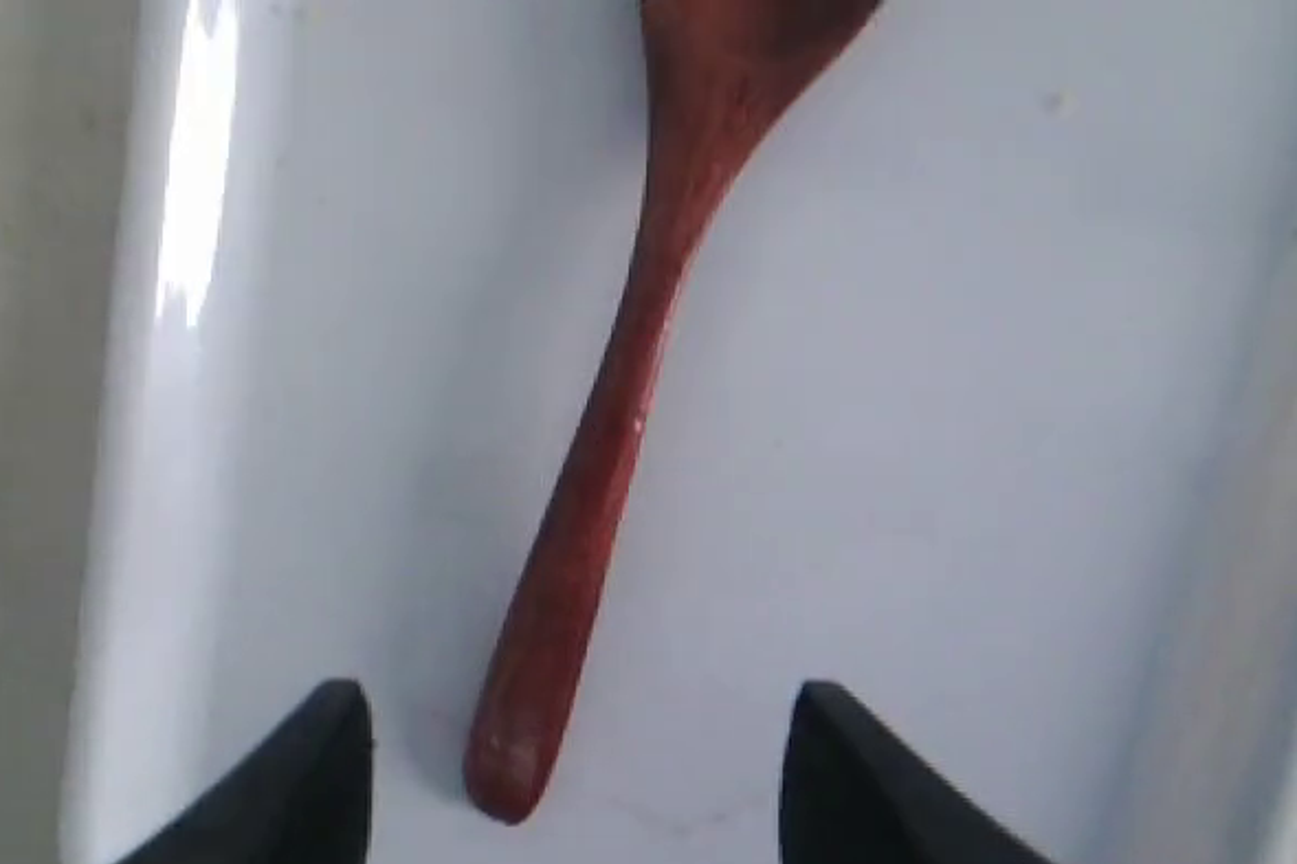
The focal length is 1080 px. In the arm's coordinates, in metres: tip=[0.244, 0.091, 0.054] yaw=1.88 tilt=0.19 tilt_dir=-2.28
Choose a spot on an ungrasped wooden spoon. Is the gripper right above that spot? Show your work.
Ungrasped wooden spoon: at (616, 440)
Where the gripper would land: (621, 591)
Gap right in the picture ≈ -0.002 m
Gap up in the picture ≈ 0.027 m
Picture right, in the arm's axes = (cos(yaw), sin(yaw)) = (cos(1.88), sin(1.88)) = (-0.304, 0.953)
Picture up, in the arm's axes = (-sin(yaw), cos(yaw)) = (-0.953, -0.304)
Move = gap right × picture right + gap up × picture up = -0.002 × (-0.304, 0.953) + 0.027 × (-0.953, -0.304) = (-0.025, -0.010) m
Goal = tip + move = (0.244, 0.091) + (-0.025, -0.010) = (0.219, 0.081) m
Length of the move = √((-0.025)² + (-0.010)²) = 0.027 m
Lined up (within 0.02 m)? 0.027 ≥ 0.02, so no
